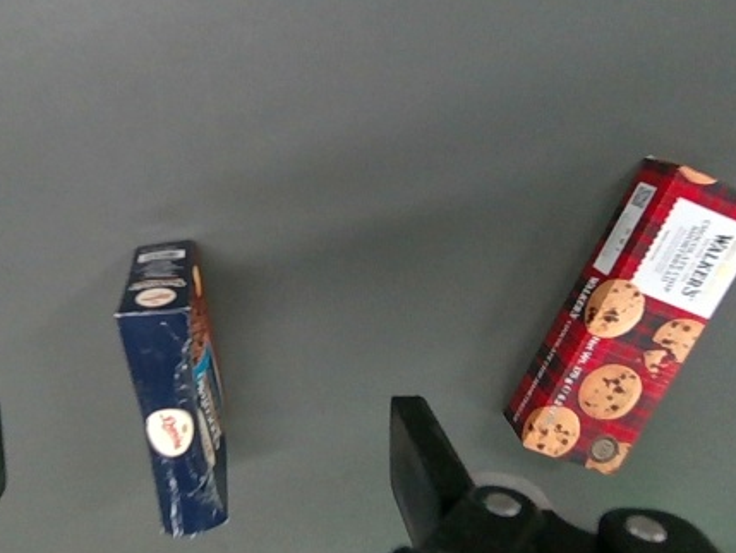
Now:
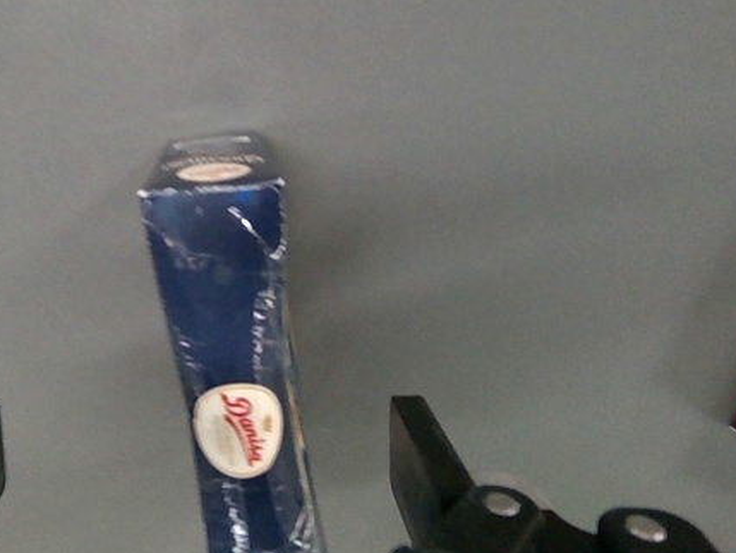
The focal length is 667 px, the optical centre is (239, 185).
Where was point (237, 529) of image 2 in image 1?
[171, 483]
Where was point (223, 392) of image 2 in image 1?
[161, 413]
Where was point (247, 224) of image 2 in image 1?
[171, 331]
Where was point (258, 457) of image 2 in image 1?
[179, 445]
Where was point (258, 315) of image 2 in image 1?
[177, 375]
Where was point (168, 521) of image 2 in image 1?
[144, 476]
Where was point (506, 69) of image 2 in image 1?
[346, 198]
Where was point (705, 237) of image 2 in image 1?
[480, 298]
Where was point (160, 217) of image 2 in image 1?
[126, 326]
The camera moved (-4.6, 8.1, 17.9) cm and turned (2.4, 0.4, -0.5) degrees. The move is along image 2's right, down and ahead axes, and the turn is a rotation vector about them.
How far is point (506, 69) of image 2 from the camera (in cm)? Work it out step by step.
Match in image 1: (346, 198)
Lens distortion: small
With the camera's turn undone = (346, 198) rotated by (-2.4, -0.4, 0.5) degrees = (341, 227)
Shift in x = 341 - 506 = -165 px
Pixels from centre = 341 - 239 = 102 px
Depth = (focal length * move right - pixels from centre * move ahead) / shift = (667 * (-4.6) - 102 * 17.9) / (-165) = (-3068.2 - 1825.8) / (-165) = -4894 / (-165) = 29.7 cm
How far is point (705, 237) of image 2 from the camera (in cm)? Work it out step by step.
Match in image 1: (480, 298)
Lens distortion: small
With the camera's turn undone = (480, 298) rotated by (-2.4, -0.4, 0.5) degrees = (476, 329)
Shift in x = 476 - 705 = -229 px
Pixels from centre = 476 - 239 = 237 px
Depth = (focal length * move right - pixels from centre * move ahead) / shift = (667 * (-4.6) - 237 * 17.9) / (-229) = (-3068.2 - 4242.3) / (-229) = -7310.5 / (-229) = 31.9 cm
